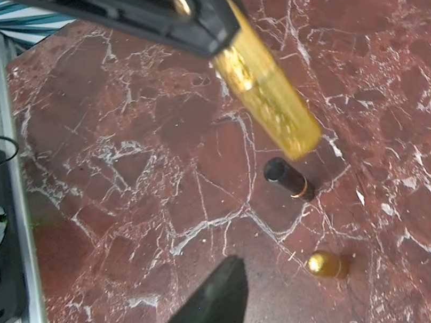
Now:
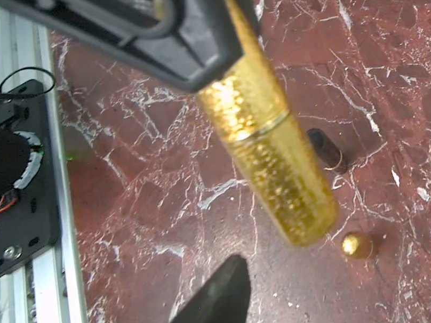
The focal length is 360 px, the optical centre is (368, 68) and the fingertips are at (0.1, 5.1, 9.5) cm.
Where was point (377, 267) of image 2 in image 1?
[349, 286]
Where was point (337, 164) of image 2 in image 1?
[302, 191]
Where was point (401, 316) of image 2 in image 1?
out of view
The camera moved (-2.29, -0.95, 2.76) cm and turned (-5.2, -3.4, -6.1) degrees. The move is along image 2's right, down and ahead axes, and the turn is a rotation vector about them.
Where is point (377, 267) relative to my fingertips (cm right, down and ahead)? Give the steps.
Same point in image 1: (349, 286)
Lens distortion: small
Without the rotation = (349, 286) rotated by (5.2, 3.4, 6.1) degrees = (351, 241)
Shift in x = 351 - 377 = -26 px
Pixels from centre = 351 - 368 = -17 px
Depth = (focal length × move right - pixels from centre × move ahead) / shift = (360 × (-2.29) - (-17) × 2.76) / (-26) = (-824.4 - (-46.92)) / (-26) = -777.48 / (-26) = 29.9 cm
Right of the camera ≈ 0.7 cm
Down from the camera ≈ 15.4 cm
From the fingertips = (right, down, depth) - fingertips = (0.7, 15.4, 29.9) - (0.1, 5.1, 9.5) = (0.6, 10.3, 20.4) cm
Between the fingers? no
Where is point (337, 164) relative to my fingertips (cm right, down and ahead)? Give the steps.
Same point in image 1: (302, 191)
Lens distortion: small
Without the rotation = (302, 191) rotated by (5.2, 3.4, 6.1) degrees = (315, 148)
Shift in x = 315 - 337 = -22 px
Pixels from centre = 315 - 368 = -53 px
Depth = (focal length × move right - pixels from centre × move ahead) / shift = (360 × (-2.29) - (-53) × 2.76) / (-22) = (-824.4 - (-146.28)) / (-22) = -678.12 / (-22) = 30.8 cm
Right of the camera ≈ -2.7 cm
Down from the camera ≈ 7.7 cm
From the fingertips = (right, down, depth) - fingertips = (-2.7, 7.7, 30.8) - (0.1, 5.1, 9.5) = (-2.8, 2.6, 21.3) cm
Between the fingers? no
